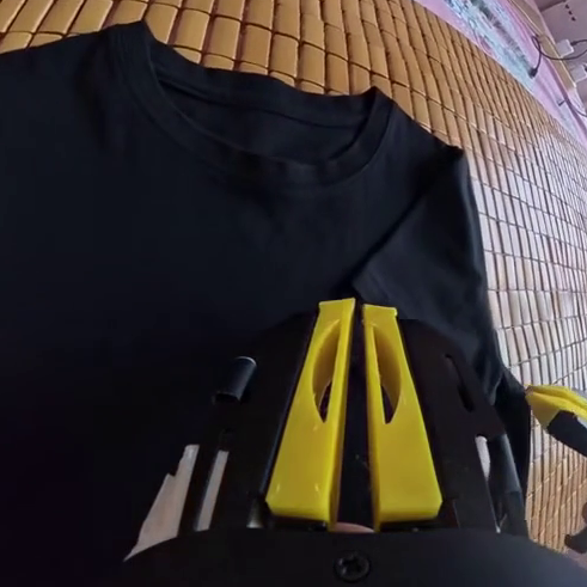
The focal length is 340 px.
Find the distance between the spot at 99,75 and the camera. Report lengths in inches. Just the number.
6.0
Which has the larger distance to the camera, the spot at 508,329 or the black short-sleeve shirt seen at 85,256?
spot at 508,329
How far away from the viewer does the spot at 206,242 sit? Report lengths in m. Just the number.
0.172
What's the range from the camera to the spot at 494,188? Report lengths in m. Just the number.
0.318
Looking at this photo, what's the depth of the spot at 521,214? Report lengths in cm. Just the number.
33.8
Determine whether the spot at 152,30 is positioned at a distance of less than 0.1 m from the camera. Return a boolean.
False
